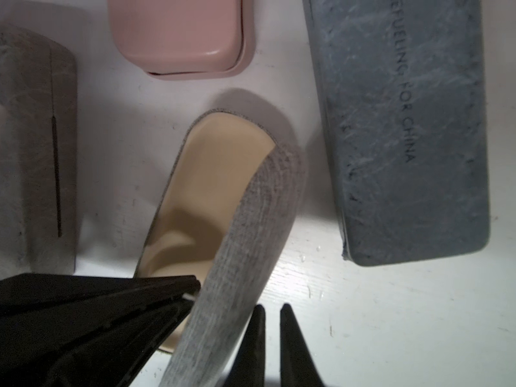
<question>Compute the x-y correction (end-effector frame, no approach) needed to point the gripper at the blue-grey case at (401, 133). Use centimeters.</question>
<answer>Shift it 6.0 cm to the right and 6.6 cm up.</answer>
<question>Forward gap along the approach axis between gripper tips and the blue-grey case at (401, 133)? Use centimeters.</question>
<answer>3.8 cm from the fingertips.</answer>
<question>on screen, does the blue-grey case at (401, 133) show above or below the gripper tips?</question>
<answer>In the photo, the blue-grey case at (401, 133) is above the gripper tips.</answer>
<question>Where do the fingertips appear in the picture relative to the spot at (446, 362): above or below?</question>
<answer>In the picture, the fingertips are above the spot at (446, 362).</answer>
